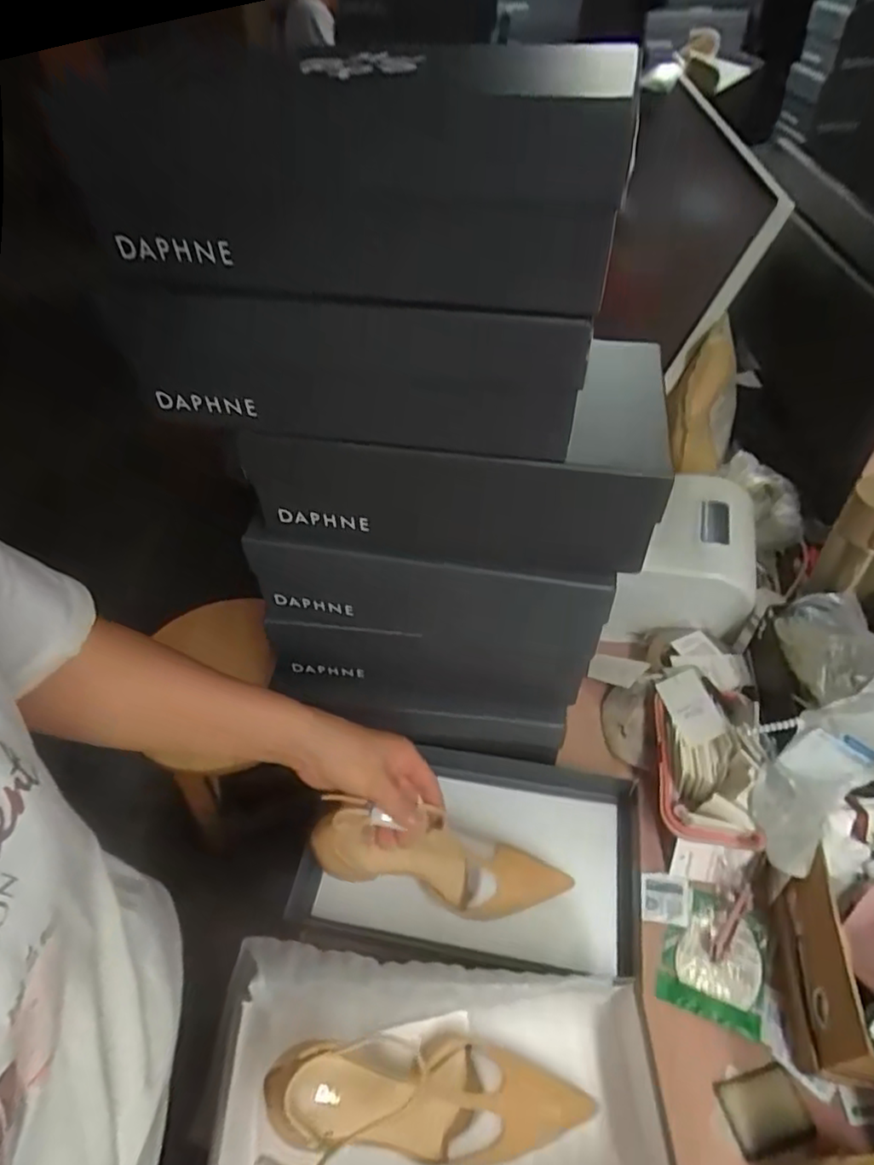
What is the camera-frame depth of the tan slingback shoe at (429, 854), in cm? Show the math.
Edge pixels: (315, 824), (557, 896)
Actual span across the view ≈ 22.2 cm
Span in the image = sqrt((557 - 315)^2 + (896 - 824)^2) = 252 px
Focal length ≈ 630 px
Distance = focal length * actual span / span in the image = 630 * 22.2 / 252 = 55.5 cm
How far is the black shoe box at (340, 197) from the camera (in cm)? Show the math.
Edge pixels: (58, 149), (634, 149)
Actual span across the view ≈ 33.6 cm
Span in the image = 634 - 58 = 576 px
Distance = focal length * actual span / span in the image = 630 * 33.6 / 576 = 36.8 cm
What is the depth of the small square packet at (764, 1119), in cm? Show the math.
Edge pixels: (747, 1070), (782, 1154)
Actual span across the view ≈ 6.9 cm
Span in the image = sqrt((782 - 747)^2 + (1154 - 1070)^2) = 91 px
Distance = focal length * actual span / span in the image = 630 * 6.9 / 91 = 47.8 cm
